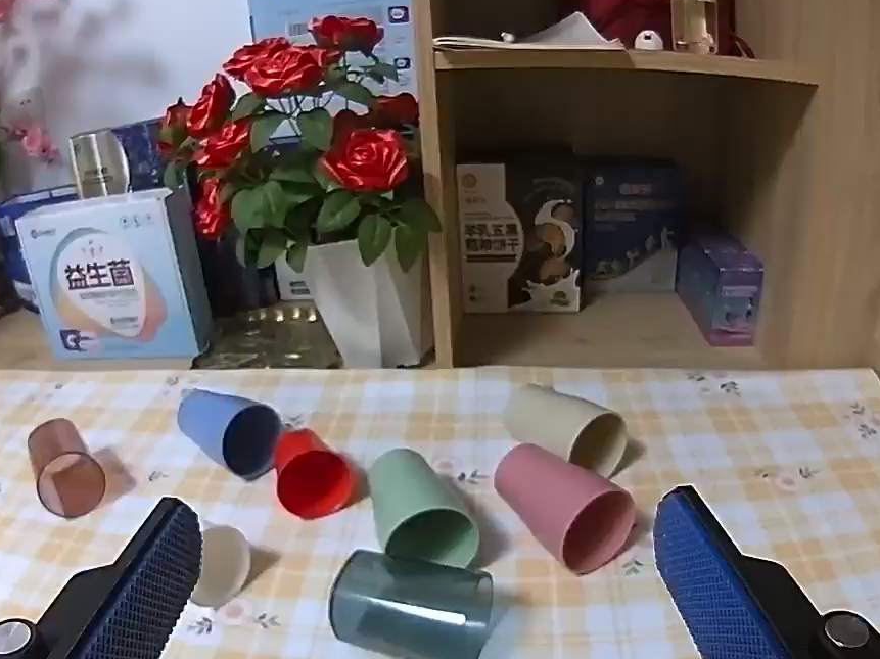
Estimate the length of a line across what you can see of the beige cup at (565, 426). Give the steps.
Actual size ≈ 11.6 cm
Edges: (508, 403), (625, 450)
Size in pixels = √((625 - 508)² + (450 - 403)²) = 126 px
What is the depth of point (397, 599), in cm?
36.3
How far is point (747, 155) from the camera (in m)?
0.75
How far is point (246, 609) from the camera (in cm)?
42.9
